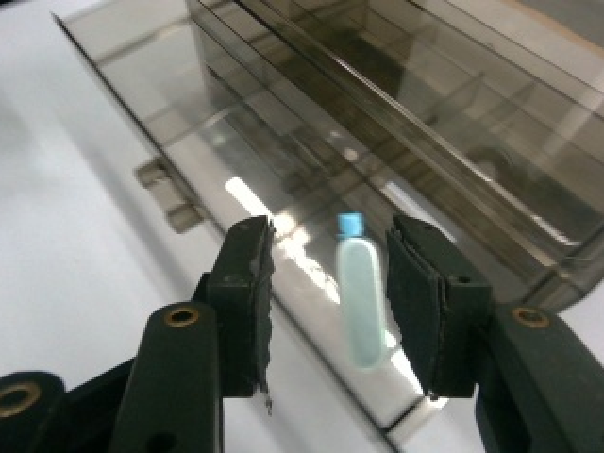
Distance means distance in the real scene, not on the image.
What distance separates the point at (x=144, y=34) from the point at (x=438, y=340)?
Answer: Best guess: 13.7 inches.
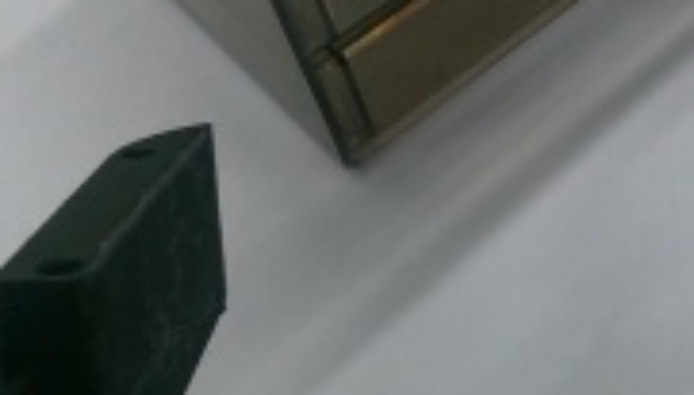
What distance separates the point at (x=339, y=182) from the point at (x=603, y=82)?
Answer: Best guess: 2.8 inches.
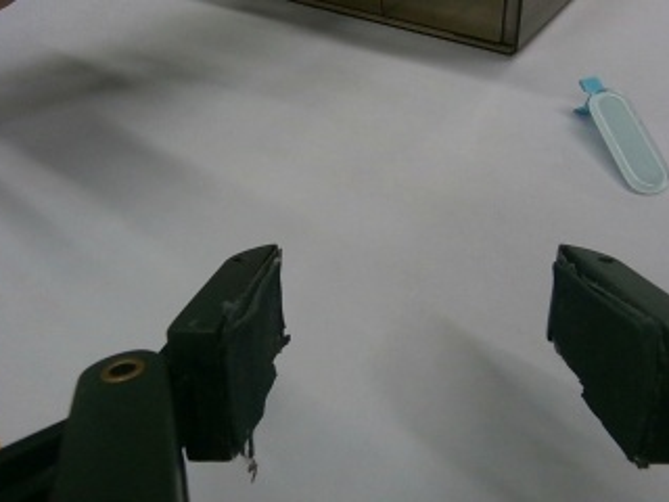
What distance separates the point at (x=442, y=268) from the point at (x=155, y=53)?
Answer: Best guess: 9.1 inches.
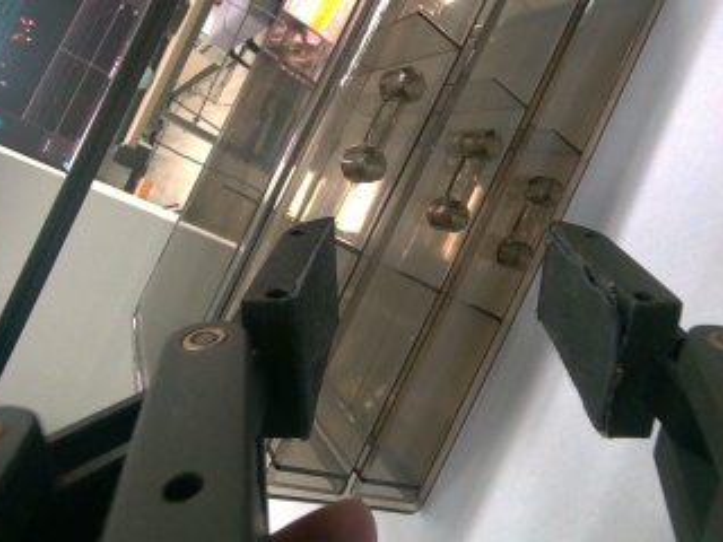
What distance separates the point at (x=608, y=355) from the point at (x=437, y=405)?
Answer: Best guess: 4.3 inches.
